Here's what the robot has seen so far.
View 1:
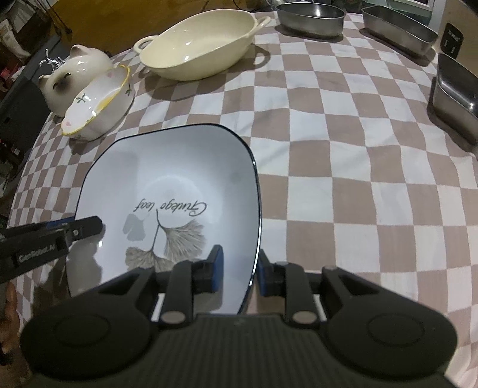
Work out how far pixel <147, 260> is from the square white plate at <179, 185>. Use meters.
0.071m.

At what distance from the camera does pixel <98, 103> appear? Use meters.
0.312m.

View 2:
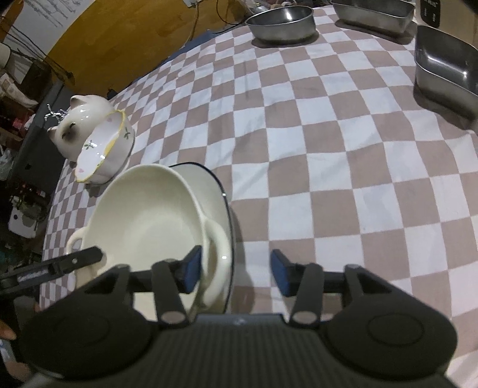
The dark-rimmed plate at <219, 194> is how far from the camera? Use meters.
0.176m.

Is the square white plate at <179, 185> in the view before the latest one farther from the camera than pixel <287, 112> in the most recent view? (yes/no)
No.

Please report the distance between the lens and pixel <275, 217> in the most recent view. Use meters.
0.192m.

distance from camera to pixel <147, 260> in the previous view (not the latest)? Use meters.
0.174m.

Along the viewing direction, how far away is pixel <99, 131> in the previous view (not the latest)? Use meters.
0.266m.

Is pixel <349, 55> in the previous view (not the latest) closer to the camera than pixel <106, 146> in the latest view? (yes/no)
Yes.

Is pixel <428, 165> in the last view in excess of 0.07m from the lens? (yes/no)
Yes.

